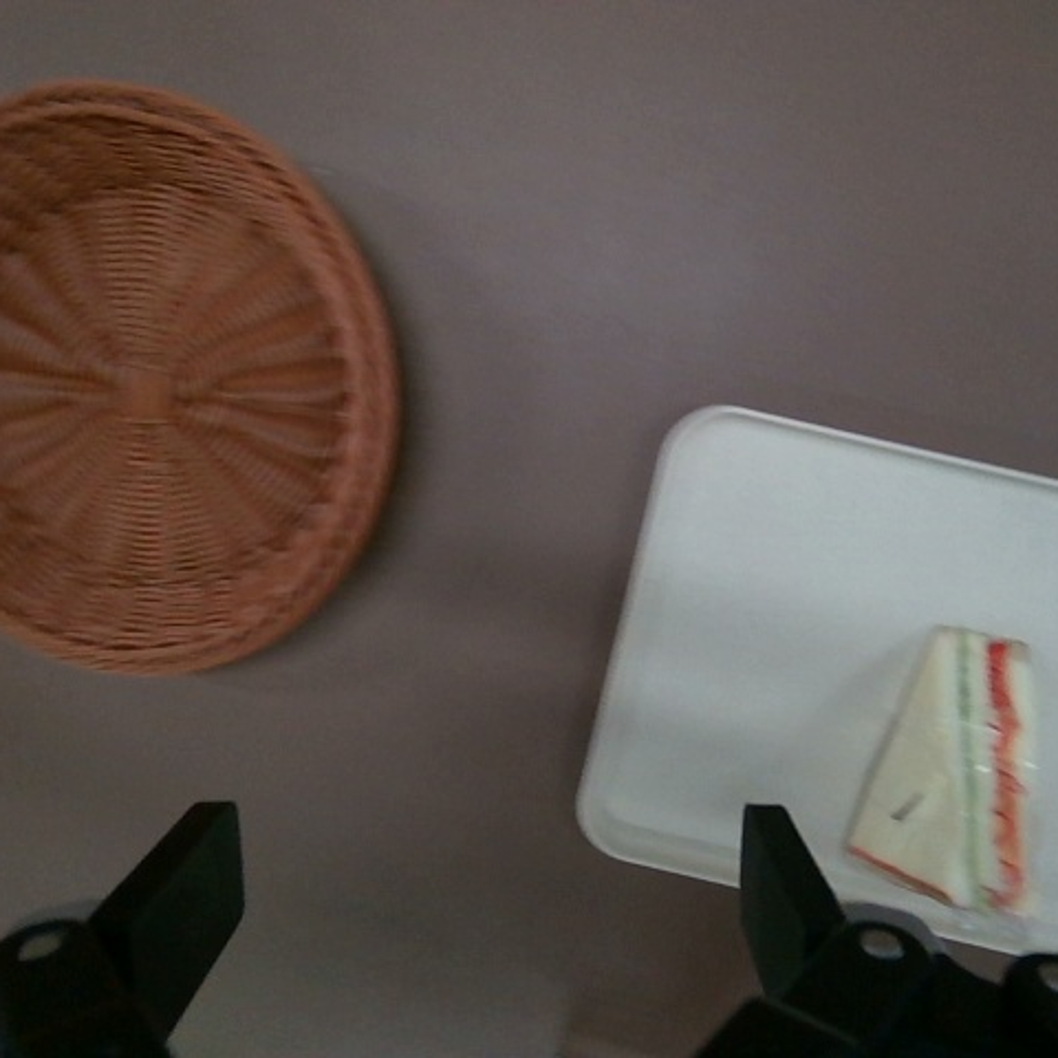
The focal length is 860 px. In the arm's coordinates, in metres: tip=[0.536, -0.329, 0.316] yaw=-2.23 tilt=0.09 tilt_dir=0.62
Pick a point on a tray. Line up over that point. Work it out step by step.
Tray: at (776, 616)
Where the gripper would land: (585, 554)
Error right in the picture ≈ 0.105 m
Error up in the picture ≈ -0.034 m
Picture right, in the arm's axes = (cos(yaw), sin(yaw)) = (cos(-2.23), sin(-2.23)) = (-0.612, -0.790)
Picture up, in the arm's axes = (-sin(yaw), cos(yaw)) = (0.790, -0.612)
Move = error right × picture right + error up × picture up = 0.105 × (-0.612, -0.790) + (-0.034) × (0.790, -0.612) = (-0.091, -0.062) m
Target = tip + move = (0.536, -0.329) + (-0.091, -0.062) = (0.445, -0.391) m
Distance to move = √((-0.091)² + (-0.062)²) = 0.110 m
Lined up to begin with (within 0.02 m)? 0.110 ≥ 0.02, so no
